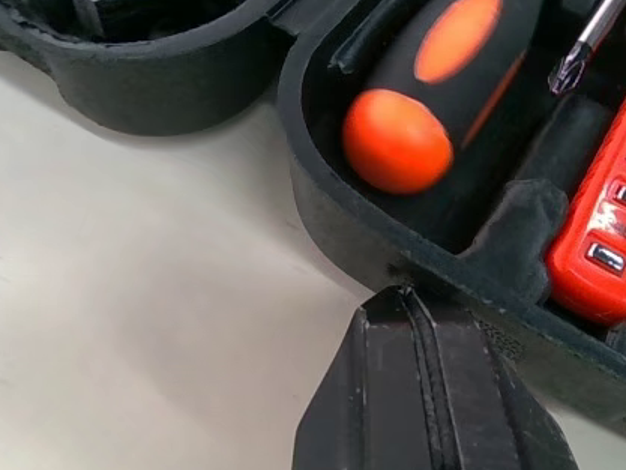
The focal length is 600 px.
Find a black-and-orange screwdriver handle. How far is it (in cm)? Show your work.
Position in the image: (457, 65)
Edges: (416, 13), (514, 77)
Apparent size = √((514 - 416)² + (77 - 13)²) = 117 px
Actual size ≈ 2.2 cm
Distance from the camera = focal length · actual size / apparent size = 600 · 2.2 / 117 = 11.3 cm
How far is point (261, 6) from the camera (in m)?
0.103
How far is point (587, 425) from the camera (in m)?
0.110
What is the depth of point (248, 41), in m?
0.104
